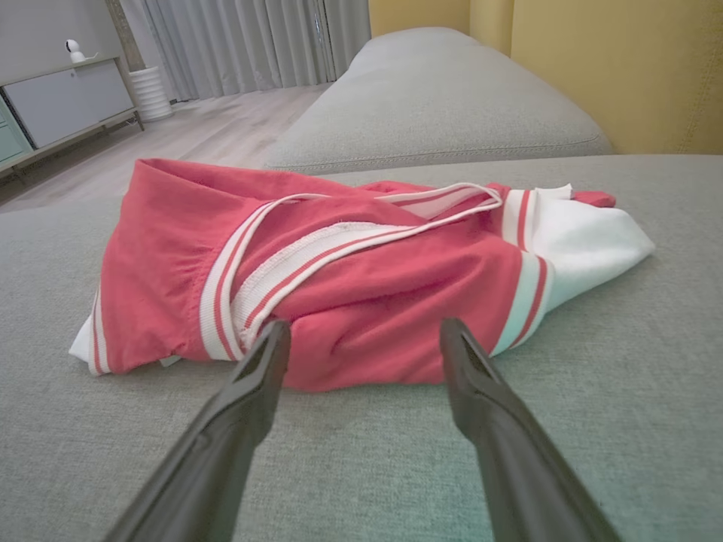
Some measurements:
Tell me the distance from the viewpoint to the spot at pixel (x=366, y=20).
The camera is 316.2 cm from the spot at pixel (x=366, y=20).
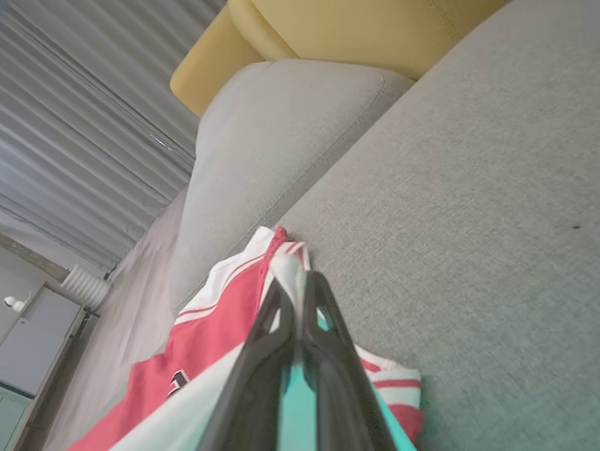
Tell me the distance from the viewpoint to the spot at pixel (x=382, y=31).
The camera is 58.7 cm from the spot at pixel (x=382, y=31).
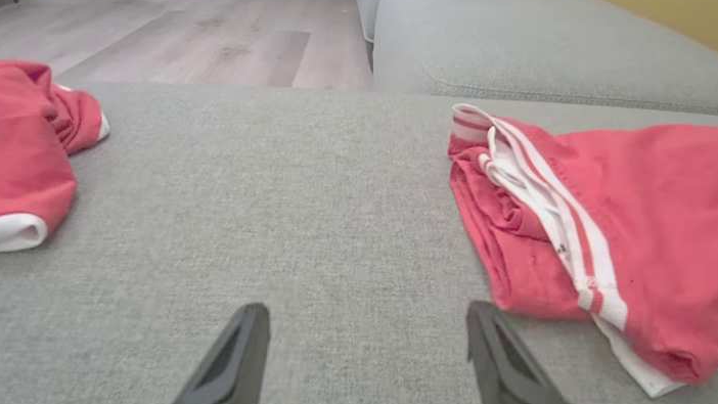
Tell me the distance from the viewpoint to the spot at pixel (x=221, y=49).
The camera is 201.2 cm from the spot at pixel (x=221, y=49).
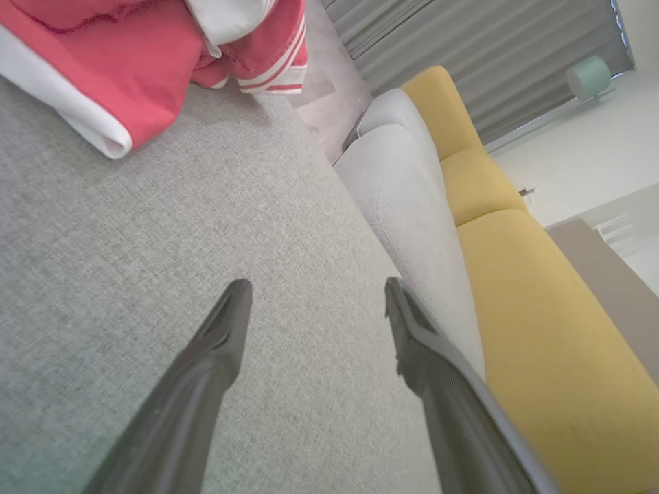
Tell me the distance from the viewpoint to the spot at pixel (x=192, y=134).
The camera is 18.9 cm from the spot at pixel (x=192, y=134).
